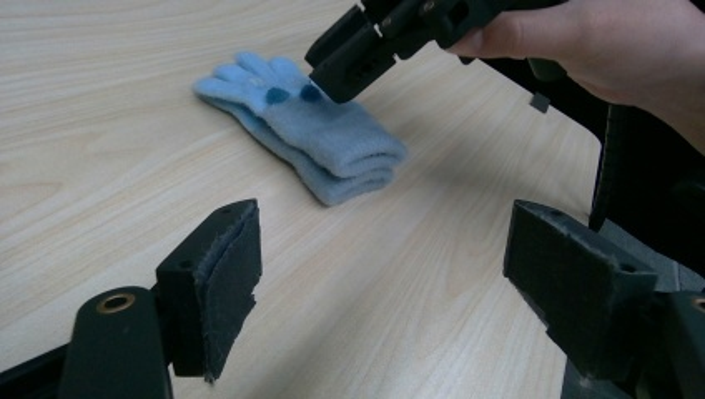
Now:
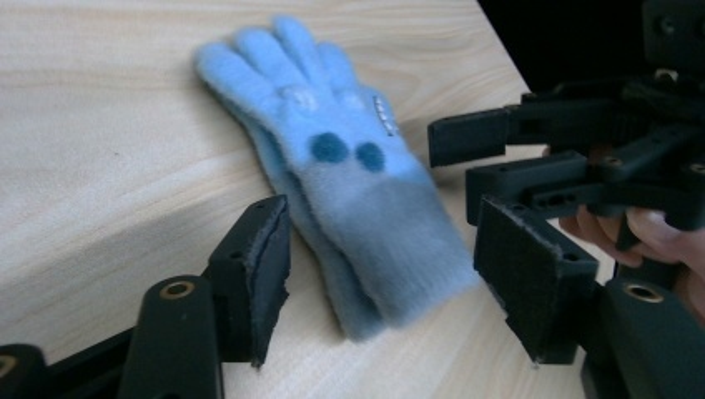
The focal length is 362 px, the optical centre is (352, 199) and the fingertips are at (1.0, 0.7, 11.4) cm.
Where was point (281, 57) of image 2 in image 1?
[241, 70]
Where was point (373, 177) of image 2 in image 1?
[313, 105]
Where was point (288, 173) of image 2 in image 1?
[257, 119]
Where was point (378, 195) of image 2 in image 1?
[318, 118]
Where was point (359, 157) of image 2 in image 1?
[302, 98]
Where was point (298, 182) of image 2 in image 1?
[263, 121]
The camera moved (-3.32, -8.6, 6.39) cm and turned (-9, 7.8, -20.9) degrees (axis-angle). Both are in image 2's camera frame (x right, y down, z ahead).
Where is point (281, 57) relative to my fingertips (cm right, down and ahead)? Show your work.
Same point in image 1: (241, 70)
Lens distortion: small
Corrected for the turn = (241, 70) rotated by (9, -7.8, 20.9) degrees = (246, -51)
Shift in y = -51 - 57 = -108 px
Pixels from centre = -51 - 199 = -250 px
Depth = (focal length * move down - pixels from centre * move ahead) / shift = (362 * (-8.6) - (-250) * 6.39) / (-108) = (-3113.2 - (-1597.5)) / (-108) = -1515.7 / (-108) = 14.0 cm
Right of the camera = (x - centre x) * depth / focal length = (281 - 352) * 14.0 / 362 = -2.7 cm
Down from the camera = (y - centre y) * depth / focal length = (57 - 199) * 14.0 / 362 = -5.5 cm
From the fingertips = (right, down, depth) - fingertips = (-2.7, -5.5, 14.0) - (1.0, 0.7, 11.4) = (-3.7, -6.2, 2.6) cm
Is that point where the fingertips would close? no
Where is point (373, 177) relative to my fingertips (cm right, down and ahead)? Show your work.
Same point in image 1: (313, 105)
Lens distortion: small
Corrected for the turn = (313, 105) rotated by (9, -7.8, 20.9) degrees = (310, 22)
Shift in y = 22 - 177 = -155 px
Pixels from centre = 22 - 199 = -177 px
Depth = (focal length * move down - pixels from centre * move ahead) / shift = (362 * (-8.6) - (-177) * 6.39) / (-155) = (-3113.2 - (-1131.03)) / (-155) = -1982.17 / (-155) = 12.8 cm
Right of the camera = (x - centre x) * depth / focal length = (373 - 352) * 12.8 / 362 = 0.7 cm
Down from the camera = (y - centre y) * depth / focal length = (177 - 199) * 12.8 / 362 = -0.8 cm
From the fingertips = (right, down, depth) - fingertips = (0.7, -0.8, 12.8) - (1.0, 0.7, 11.4) = (-0.3, -1.5, 1.4) cm
Is that point where the fingertips would close? no
